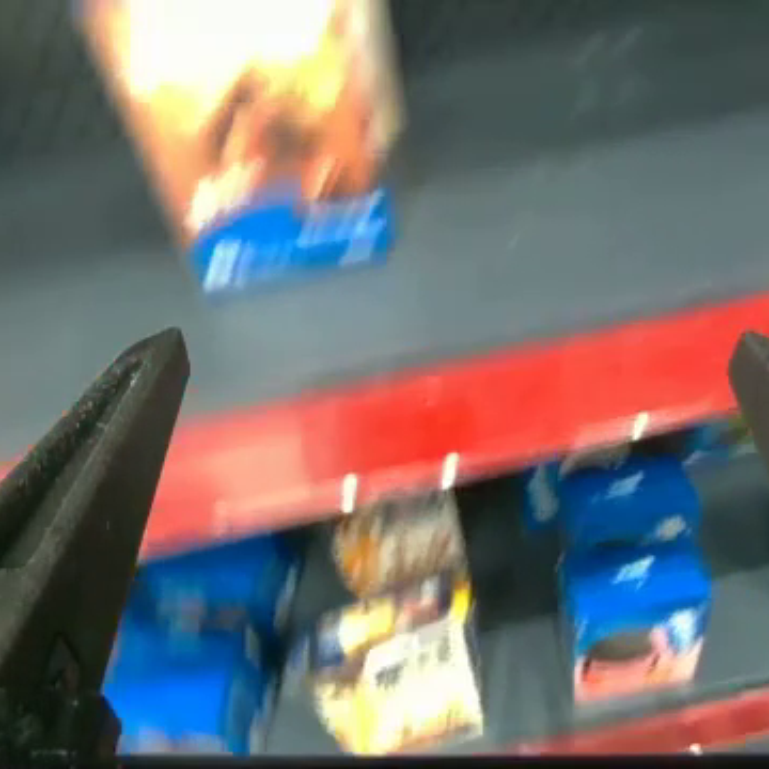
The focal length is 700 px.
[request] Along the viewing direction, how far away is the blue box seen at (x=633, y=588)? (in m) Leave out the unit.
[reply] 0.47
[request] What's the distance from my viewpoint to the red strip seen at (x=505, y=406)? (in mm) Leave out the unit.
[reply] 251
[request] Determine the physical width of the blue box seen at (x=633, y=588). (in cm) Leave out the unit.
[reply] 9
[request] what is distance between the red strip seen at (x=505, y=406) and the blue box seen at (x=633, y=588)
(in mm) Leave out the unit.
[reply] 277
